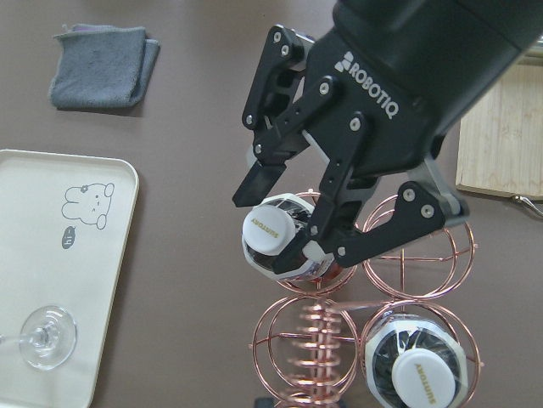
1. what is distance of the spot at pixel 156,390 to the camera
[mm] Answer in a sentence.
The spot at pixel 156,390 is at a depth of 431 mm.
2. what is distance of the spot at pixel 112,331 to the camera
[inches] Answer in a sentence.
The spot at pixel 112,331 appears at a camera distance of 17.8 in.
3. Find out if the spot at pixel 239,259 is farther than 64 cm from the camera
No.
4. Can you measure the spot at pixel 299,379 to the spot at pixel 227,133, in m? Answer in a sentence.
The direct distance between the spot at pixel 299,379 and the spot at pixel 227,133 works out to 0.299 m.
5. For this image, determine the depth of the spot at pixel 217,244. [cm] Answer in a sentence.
Measured from the camera, the spot at pixel 217,244 is 46.6 cm away.
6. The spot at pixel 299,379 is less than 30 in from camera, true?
Yes.
